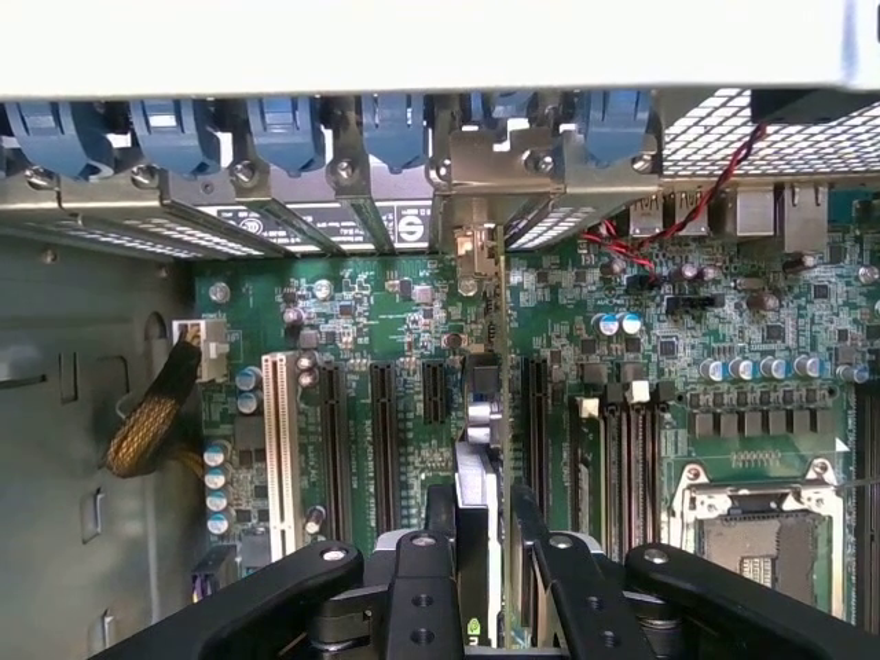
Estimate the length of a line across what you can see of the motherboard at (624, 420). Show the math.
Real size ~ 27.4 cm
Edge pixels: (206, 443), (857, 408)
Size in pixels = sqrt((857 - 206)**2 + (443 - 408)**2) = 652 px
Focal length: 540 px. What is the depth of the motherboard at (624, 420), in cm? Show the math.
Distance = focal length * real size / size in pixels = 540 * 27.4 / 652 = 22.7 cm
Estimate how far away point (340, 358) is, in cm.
22.1
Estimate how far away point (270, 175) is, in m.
0.109
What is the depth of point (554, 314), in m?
0.223
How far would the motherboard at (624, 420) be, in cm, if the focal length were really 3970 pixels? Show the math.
Distance = focal length * real size / size in pixels = 3970 * 27.4 / 652 = 166.8 cm
